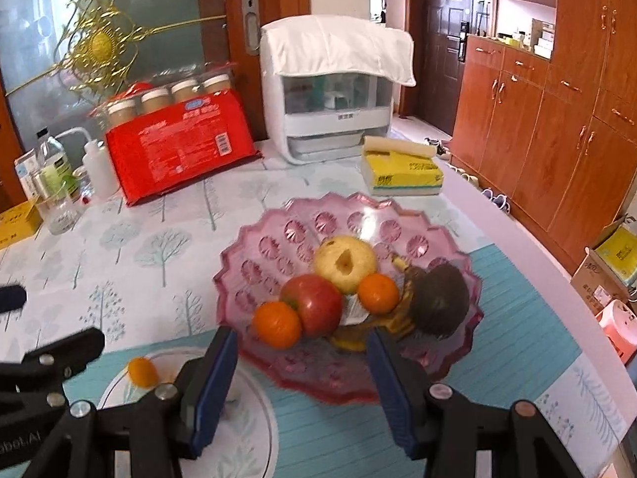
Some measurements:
Would the round orange at column 379, row 295 make it through a 2 centimeters-wide passage? No.
What's the depth to the pink dish? Around 36.4 centimeters.
dist the yellow apple at column 343, row 259 to the round orange at column 379, row 295? Around 5.9 centimeters.
What's the depth of the yellow apple in this frame? Around 33.4 centimeters.
